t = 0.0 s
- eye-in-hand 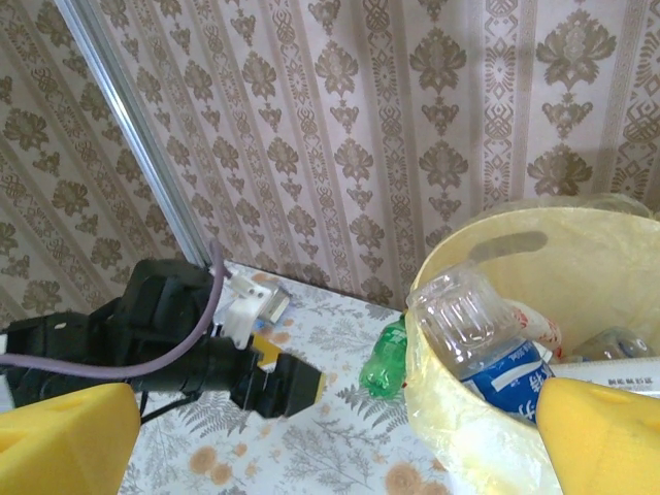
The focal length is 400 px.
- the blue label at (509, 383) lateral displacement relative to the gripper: 11.9cm to the right.
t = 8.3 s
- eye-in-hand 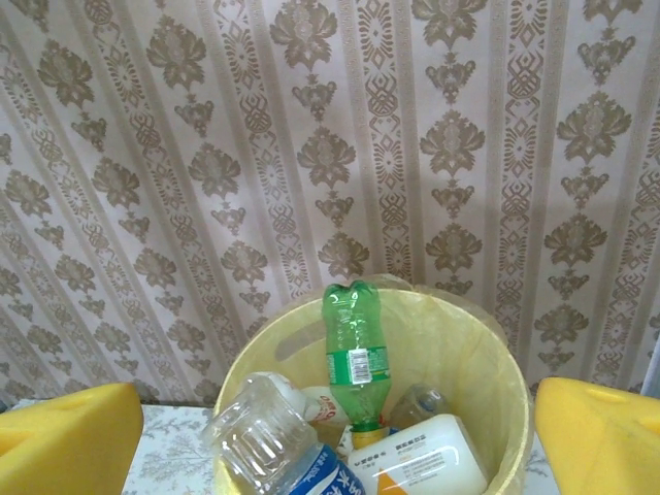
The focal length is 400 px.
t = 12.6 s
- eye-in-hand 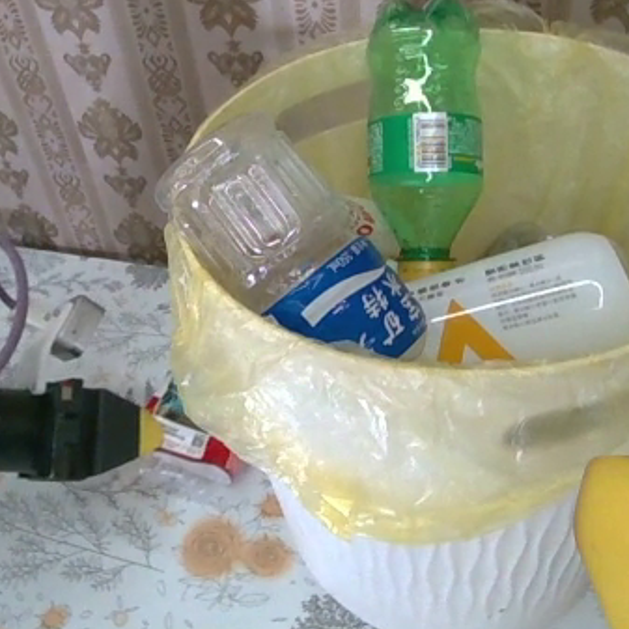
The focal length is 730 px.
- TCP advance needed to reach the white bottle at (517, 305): 20.3cm.
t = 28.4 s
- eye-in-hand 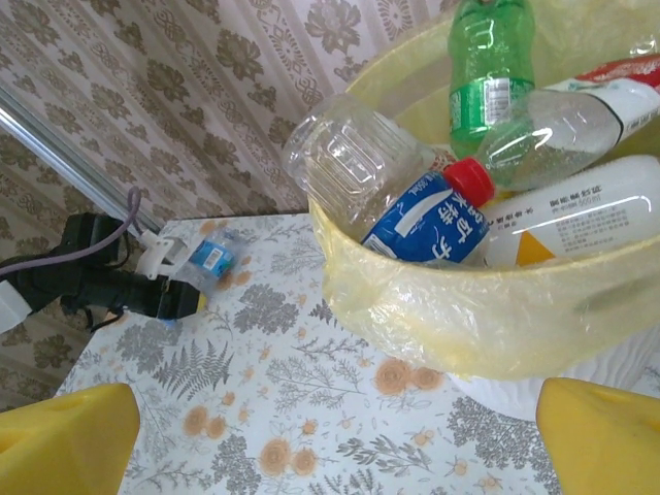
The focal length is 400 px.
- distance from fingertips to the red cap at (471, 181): 18.1cm.
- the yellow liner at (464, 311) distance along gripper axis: 8.6cm.
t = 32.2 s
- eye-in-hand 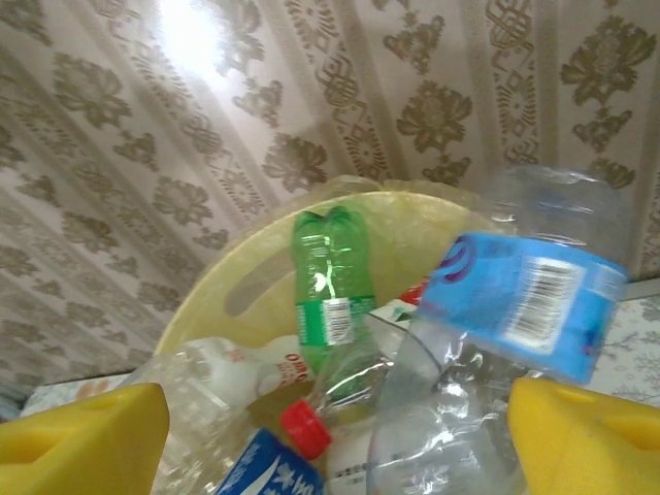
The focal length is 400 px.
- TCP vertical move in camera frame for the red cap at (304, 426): Down.
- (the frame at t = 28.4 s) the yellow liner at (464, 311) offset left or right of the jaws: 6.0cm to the right.
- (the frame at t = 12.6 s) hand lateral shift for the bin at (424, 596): 12.0cm to the right.
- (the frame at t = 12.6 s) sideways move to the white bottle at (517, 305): 13.7cm to the right.
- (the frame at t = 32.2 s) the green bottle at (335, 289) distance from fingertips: 19.0cm.
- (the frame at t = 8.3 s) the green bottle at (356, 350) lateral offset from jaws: 2.3cm to the right.
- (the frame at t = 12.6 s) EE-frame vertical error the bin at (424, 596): 28.3cm down.
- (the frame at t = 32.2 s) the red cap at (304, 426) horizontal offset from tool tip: 1.6cm to the left.
